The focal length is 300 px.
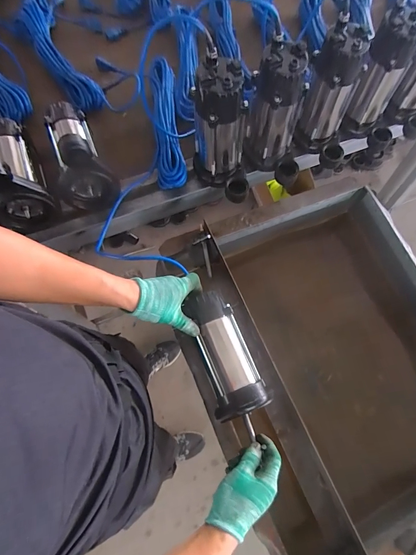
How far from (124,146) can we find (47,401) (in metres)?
0.730

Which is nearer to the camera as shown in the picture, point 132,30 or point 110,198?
point 110,198

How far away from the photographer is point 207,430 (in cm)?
124.1

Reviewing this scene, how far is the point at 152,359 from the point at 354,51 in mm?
1180

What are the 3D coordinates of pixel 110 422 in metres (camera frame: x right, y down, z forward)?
(-0.115, 0.177, 0.348)

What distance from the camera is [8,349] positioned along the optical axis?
0.264 metres

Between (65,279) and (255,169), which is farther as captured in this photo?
(255,169)

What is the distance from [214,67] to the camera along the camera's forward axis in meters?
0.596

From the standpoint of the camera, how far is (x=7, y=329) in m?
0.270

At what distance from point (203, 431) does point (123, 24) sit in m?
1.418

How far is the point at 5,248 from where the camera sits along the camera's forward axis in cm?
38.5

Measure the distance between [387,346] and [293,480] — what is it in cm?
40.8

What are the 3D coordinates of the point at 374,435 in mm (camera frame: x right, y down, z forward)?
(428, 406, 676)

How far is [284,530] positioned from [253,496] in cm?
36.8

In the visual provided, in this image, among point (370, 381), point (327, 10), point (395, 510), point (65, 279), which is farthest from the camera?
point (327, 10)

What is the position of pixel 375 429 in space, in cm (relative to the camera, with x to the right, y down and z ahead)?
(43.2, 39.3, 67.9)

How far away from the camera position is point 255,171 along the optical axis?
2.590 feet

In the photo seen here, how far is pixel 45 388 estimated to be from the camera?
0.946 ft

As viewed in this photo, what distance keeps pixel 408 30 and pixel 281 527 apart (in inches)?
42.72

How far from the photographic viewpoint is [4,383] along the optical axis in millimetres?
247

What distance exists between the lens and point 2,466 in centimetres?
21.0

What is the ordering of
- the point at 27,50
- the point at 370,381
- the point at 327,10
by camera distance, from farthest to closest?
the point at 327,10
the point at 27,50
the point at 370,381

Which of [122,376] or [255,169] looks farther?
[255,169]
